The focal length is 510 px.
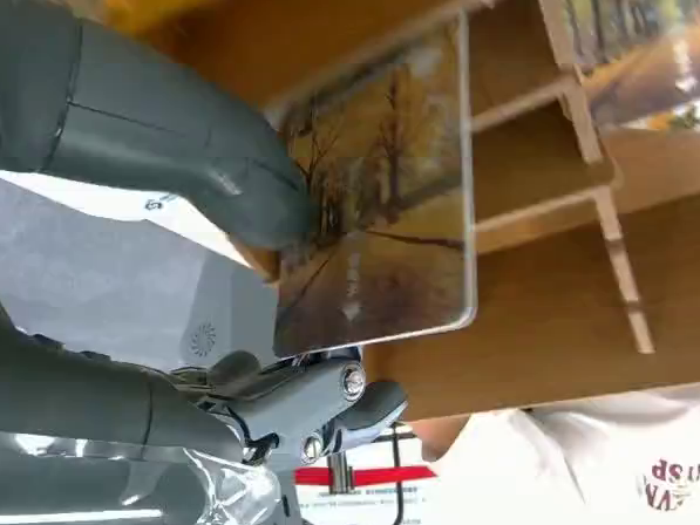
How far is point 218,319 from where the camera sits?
1.320 m

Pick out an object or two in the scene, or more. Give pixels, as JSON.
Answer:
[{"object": "card", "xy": [384, 211]}]

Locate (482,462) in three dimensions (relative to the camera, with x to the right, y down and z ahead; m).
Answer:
(0.162, 0.248, 0.639)

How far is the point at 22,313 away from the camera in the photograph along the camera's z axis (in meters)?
2.368

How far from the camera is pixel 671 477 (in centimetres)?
62.3

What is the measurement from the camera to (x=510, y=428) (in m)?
0.641

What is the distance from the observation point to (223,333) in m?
1.294

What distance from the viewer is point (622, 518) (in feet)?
2.067

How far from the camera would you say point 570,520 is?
25.08 inches

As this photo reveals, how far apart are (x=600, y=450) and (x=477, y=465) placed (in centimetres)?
15.0

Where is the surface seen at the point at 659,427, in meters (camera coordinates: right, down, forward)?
(0.366, 0.196, 0.632)

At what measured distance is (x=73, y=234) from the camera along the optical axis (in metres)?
1.784

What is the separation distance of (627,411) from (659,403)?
0.117 ft

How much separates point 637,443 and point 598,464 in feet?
0.167
